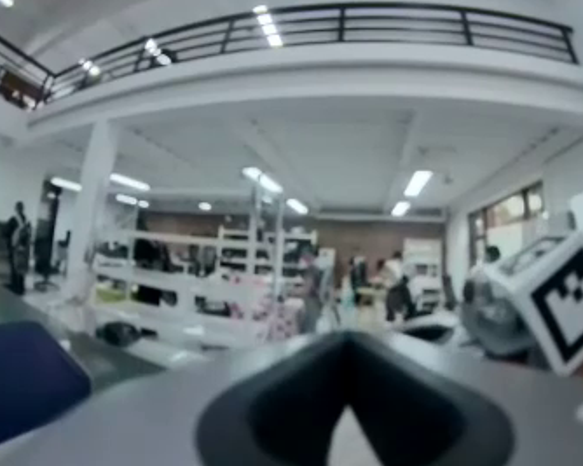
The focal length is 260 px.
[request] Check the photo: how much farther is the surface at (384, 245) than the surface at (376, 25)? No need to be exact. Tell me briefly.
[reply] 414 cm more distance.
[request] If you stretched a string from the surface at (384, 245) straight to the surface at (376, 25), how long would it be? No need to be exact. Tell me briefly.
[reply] 500 cm or so.
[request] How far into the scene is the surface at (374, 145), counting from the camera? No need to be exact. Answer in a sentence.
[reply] The surface at (374, 145) sits about 330 cm away.
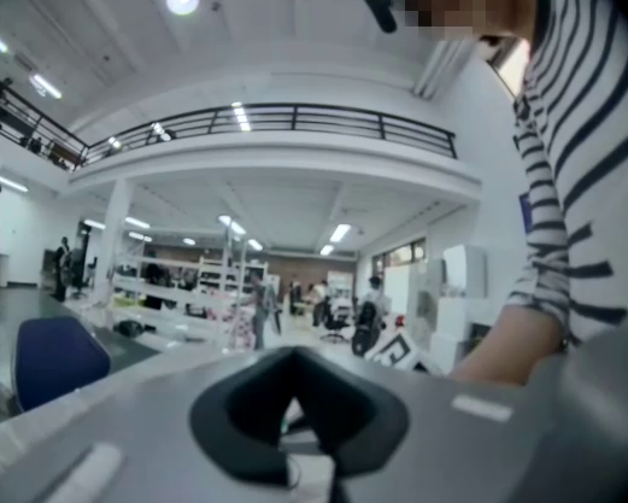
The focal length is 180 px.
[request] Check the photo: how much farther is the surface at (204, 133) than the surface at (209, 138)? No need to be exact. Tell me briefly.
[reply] 31 cm more distance.
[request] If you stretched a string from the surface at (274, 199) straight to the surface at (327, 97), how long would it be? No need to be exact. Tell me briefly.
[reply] 207 cm or so.
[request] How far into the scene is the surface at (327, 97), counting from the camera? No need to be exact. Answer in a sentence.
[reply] The surface at (327, 97) sits about 256 cm away.
